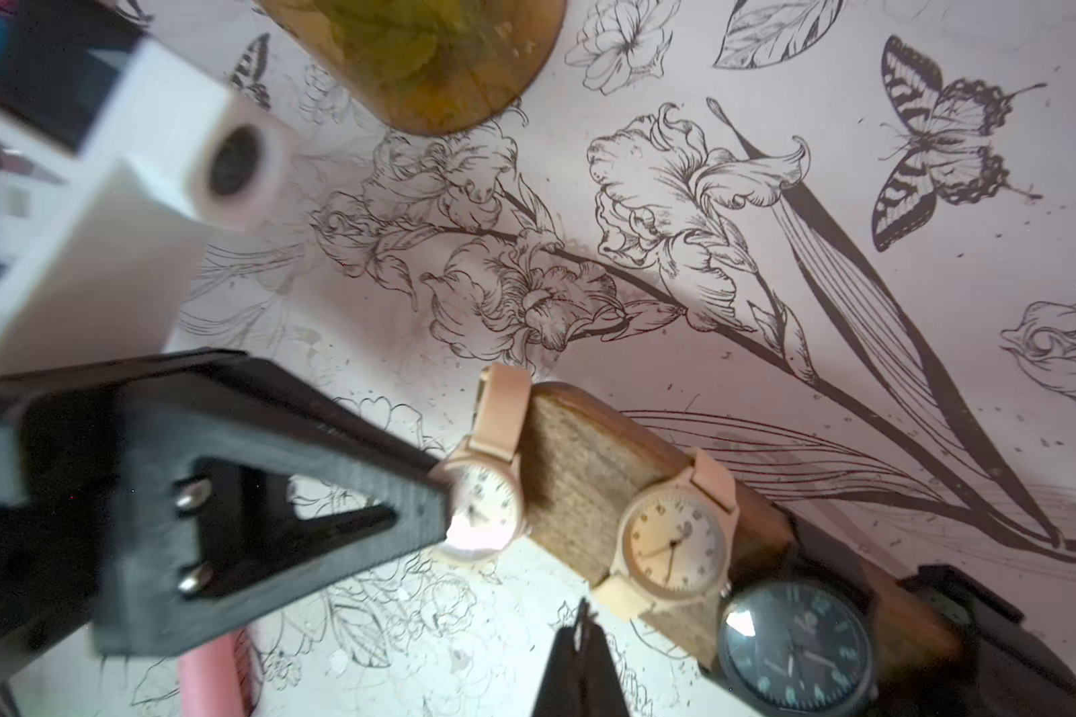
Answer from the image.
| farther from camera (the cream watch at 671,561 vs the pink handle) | pink handle |
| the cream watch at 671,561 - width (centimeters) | 3.1 |
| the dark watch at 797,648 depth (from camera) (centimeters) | 12.4 |
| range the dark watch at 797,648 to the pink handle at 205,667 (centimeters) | 29.3 |
